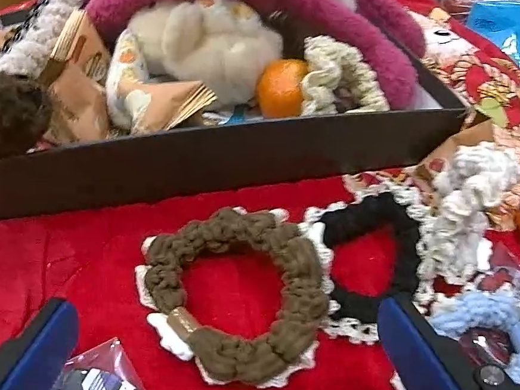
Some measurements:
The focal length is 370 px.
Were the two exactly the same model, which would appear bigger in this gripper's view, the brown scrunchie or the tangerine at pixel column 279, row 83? the brown scrunchie
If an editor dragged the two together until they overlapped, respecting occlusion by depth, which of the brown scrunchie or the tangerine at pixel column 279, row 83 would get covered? the tangerine
